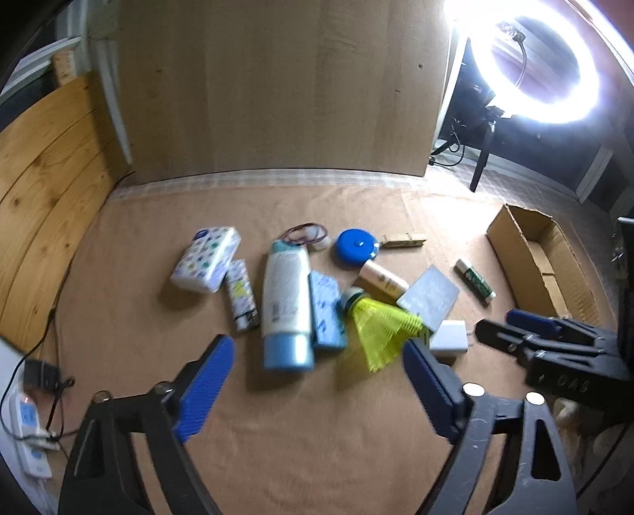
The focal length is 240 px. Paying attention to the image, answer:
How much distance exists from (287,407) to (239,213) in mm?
248

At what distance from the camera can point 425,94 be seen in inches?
11.64

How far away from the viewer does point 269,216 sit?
31.6 centimetres

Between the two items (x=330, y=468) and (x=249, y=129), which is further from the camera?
(x=249, y=129)

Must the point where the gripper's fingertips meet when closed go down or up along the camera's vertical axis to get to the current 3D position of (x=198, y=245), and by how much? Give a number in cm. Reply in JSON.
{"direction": "up", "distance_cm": 6.3}

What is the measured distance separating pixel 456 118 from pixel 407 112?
0.18 m

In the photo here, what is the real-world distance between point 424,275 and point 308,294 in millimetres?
140

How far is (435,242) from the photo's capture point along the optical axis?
0.31 metres

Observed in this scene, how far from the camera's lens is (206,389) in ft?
0.26

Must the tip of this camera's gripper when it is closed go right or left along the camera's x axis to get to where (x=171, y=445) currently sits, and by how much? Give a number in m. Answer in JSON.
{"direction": "left", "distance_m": 0.039}

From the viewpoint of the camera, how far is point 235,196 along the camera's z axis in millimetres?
337

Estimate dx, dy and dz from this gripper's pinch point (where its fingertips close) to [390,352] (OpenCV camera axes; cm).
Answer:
(6.6, 4.0, 7.8)

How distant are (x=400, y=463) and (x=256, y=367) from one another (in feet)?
0.54

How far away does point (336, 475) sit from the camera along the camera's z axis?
0.15 meters

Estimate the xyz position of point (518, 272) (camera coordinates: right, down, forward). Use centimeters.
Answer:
(27.9, 0.3, 25.7)

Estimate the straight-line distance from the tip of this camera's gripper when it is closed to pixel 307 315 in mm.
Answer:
84

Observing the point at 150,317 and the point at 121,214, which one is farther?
the point at 121,214

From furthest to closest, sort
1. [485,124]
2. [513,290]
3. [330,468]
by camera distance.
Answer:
[485,124], [513,290], [330,468]

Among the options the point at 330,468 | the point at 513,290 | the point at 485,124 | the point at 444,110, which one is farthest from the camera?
the point at 444,110

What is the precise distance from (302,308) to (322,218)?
14.6cm

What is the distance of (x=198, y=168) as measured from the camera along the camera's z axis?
1.198 feet

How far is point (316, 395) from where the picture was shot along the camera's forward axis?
197 millimetres

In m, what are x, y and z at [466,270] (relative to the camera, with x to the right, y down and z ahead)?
(0.191, 0.000, 0.274)

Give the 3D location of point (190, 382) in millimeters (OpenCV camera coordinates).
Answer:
(-45, 39, 71)

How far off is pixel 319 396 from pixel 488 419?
168mm

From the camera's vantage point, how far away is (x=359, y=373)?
0.688 feet
